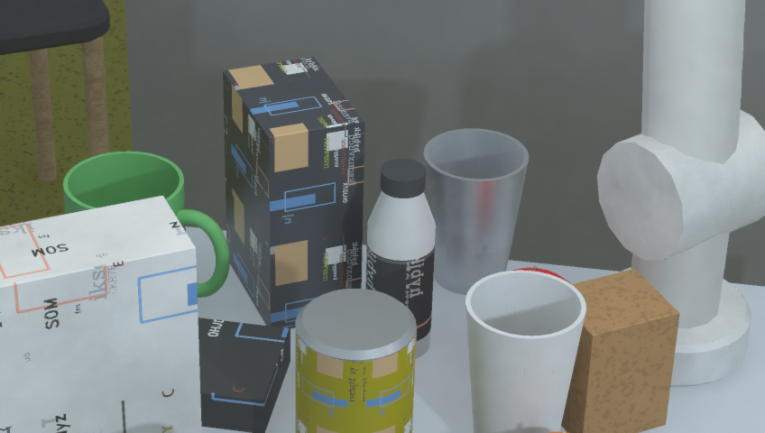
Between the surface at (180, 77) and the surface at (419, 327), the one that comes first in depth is the surface at (419, 327).
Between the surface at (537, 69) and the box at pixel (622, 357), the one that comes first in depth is the box at pixel (622, 357).
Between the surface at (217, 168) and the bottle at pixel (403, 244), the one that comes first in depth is the bottle at pixel (403, 244).
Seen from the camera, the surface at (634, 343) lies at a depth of 122 cm.
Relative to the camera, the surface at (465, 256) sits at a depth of 137 cm.
